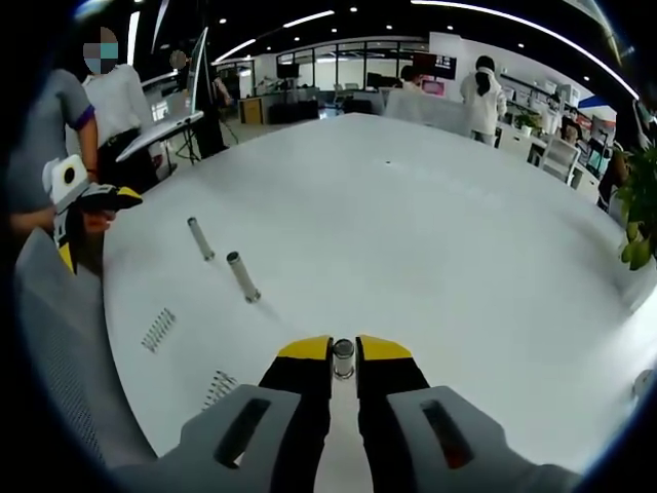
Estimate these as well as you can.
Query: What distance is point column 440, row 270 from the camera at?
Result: approximately 21.7 cm
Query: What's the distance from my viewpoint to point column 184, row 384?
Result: approximately 12.1 cm
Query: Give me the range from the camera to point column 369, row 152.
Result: approximately 50.1 cm
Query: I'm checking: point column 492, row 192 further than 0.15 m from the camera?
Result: yes
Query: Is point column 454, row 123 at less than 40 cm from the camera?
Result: no
